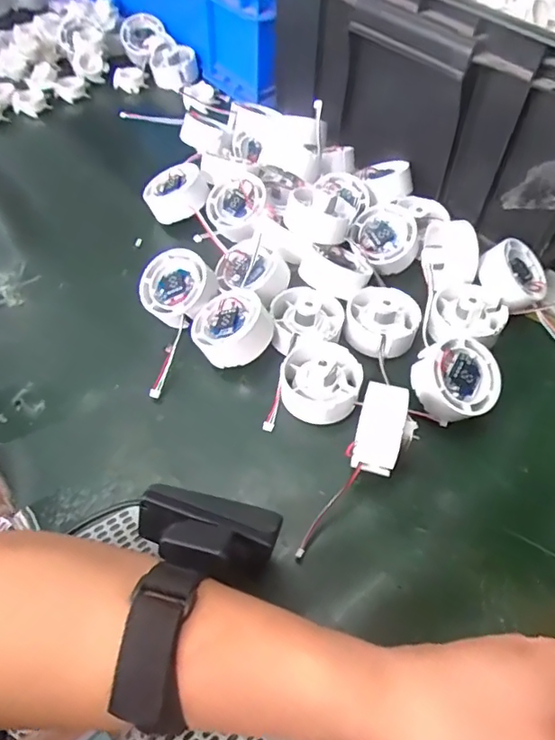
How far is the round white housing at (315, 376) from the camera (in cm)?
36.2
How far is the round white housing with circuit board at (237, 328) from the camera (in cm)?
37.8
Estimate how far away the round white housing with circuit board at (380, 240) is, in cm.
44.9
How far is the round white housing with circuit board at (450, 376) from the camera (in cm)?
36.2
